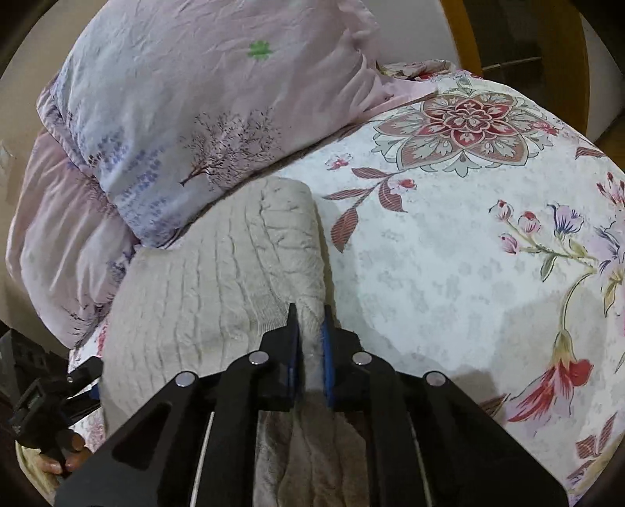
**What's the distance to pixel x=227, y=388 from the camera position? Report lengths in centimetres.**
It's about 6.0 centimetres away.

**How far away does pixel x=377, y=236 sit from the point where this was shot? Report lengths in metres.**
It's roughly 0.153 metres from the lens.

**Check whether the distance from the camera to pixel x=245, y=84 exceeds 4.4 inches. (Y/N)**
Y

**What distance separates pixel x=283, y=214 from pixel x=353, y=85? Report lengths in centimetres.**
Roughly 18.5 centimetres in a straight line.

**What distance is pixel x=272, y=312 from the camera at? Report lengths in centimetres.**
Around 11.7 centimetres.

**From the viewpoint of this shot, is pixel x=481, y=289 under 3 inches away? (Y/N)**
N

